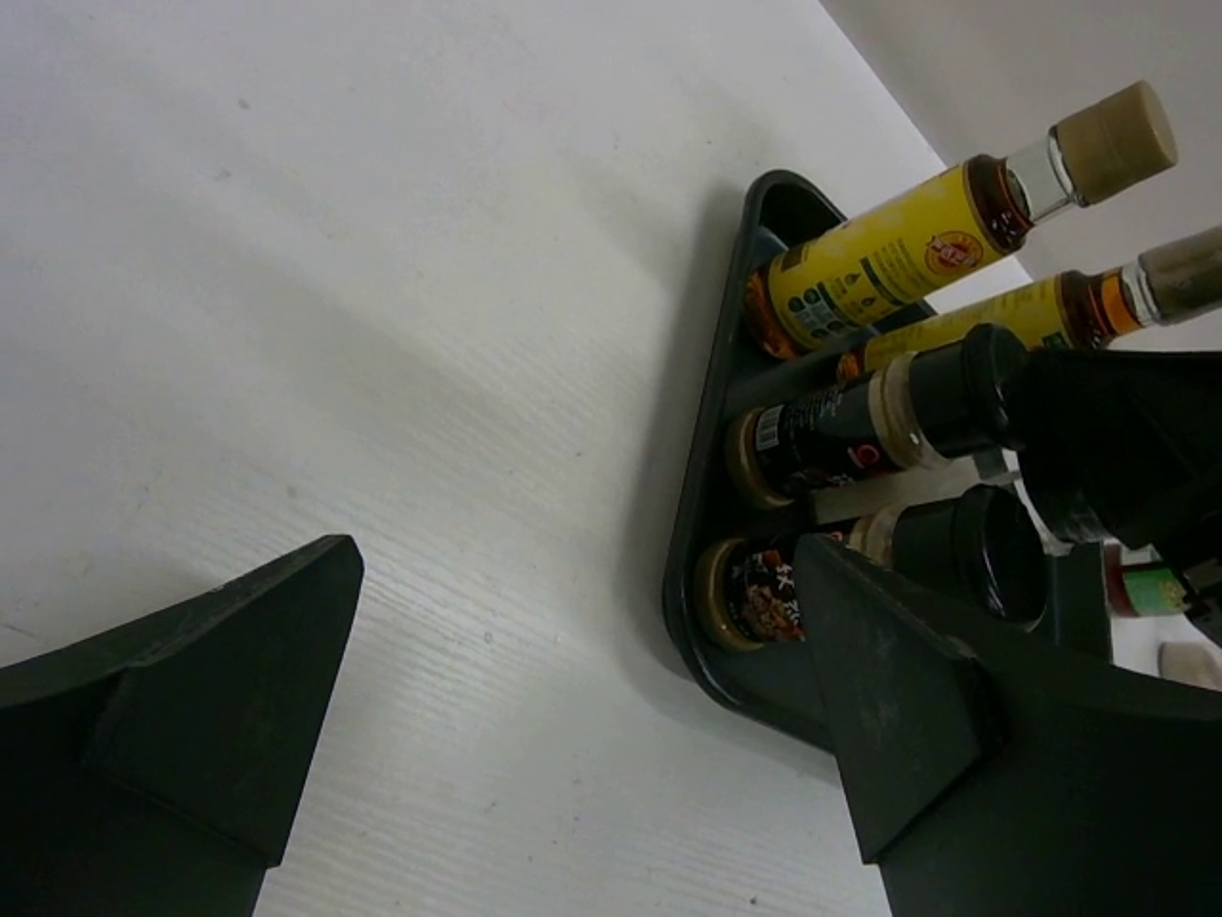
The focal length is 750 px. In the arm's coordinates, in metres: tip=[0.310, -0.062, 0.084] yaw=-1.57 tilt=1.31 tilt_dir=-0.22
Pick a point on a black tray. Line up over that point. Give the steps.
Black tray: pixel (770, 686)
Spot straight below the gripper: (411, 601)
Offset right in the picture ≈ 0.145 m
Offset up in the picture ≈ -0.017 m
Picture right, in the arm's axes = (cos(yaw), sin(yaw)) = (cos(-1.57), sin(-1.57)) = (0.001, -1.000)
Picture up, in the arm's axes = (-sin(yaw), cos(yaw)) = (1.000, 0.001)
Move = offset right × picture right + offset up × picture up = 0.145 × (0.001, -1.000) + (-0.017) × (1.000, 0.001) = (-0.017, -0.145) m
New position = tip + move = (0.310, -0.062) + (-0.017, -0.145) = (0.293, -0.207) m
Length of the move = √((-0.017)² + (-0.145)²) = 0.146 m
Lined up before moving (within 0.02 m)? 0.146 ≥ 0.02, so no
